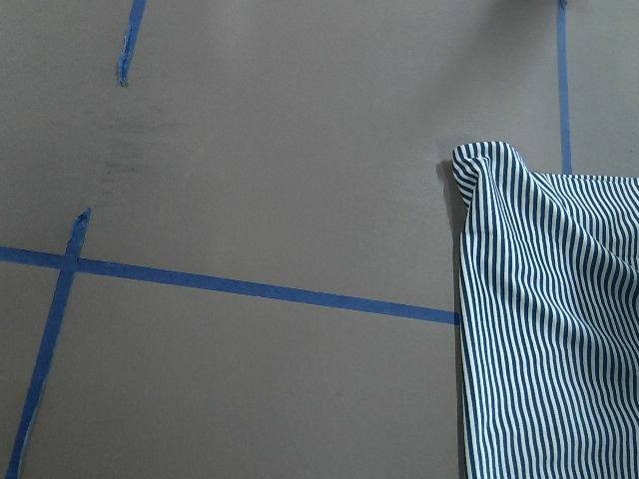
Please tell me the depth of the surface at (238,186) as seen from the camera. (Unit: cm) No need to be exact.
Approximately 36 centimeters.

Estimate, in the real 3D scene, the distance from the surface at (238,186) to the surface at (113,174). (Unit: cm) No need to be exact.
I get 9 centimeters.

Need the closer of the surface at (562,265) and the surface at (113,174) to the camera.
The closer one is the surface at (113,174).

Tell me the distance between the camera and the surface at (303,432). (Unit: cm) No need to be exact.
I'd say 33 centimeters.

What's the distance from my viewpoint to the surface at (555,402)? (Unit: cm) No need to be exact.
It's 36 centimeters away.

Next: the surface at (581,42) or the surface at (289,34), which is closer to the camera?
The surface at (289,34) sits closer.

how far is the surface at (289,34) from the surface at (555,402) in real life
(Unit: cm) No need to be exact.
Roughly 38 centimeters.

